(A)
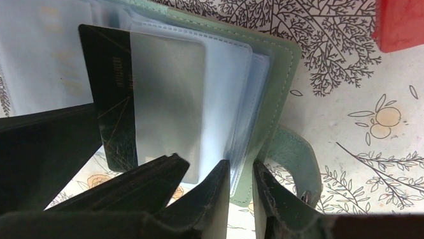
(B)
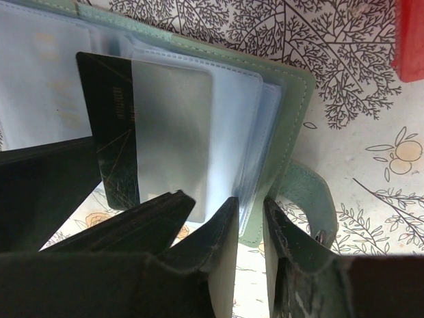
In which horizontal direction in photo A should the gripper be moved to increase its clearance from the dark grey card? right
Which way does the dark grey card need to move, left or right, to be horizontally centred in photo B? right
